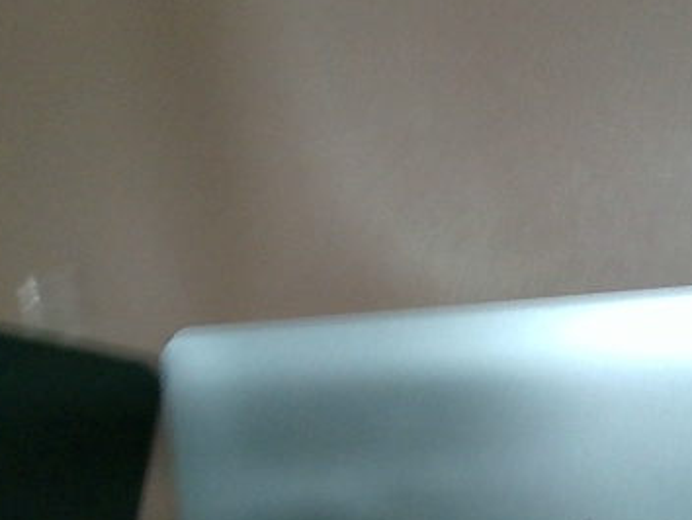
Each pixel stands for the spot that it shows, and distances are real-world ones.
measured distance the spot at pixel (648,485) to the spot at pixel (286,210) - 17.8 cm
Distance (the spot at pixel (472,376), the spot at pixel (681,59)) - 14.8 cm
nearest pick (the spot at pixel (472,376), the spot at pixel (22,30)) - the spot at pixel (472,376)
estimated depth of the spot at pixel (681,59) - 28.3 cm
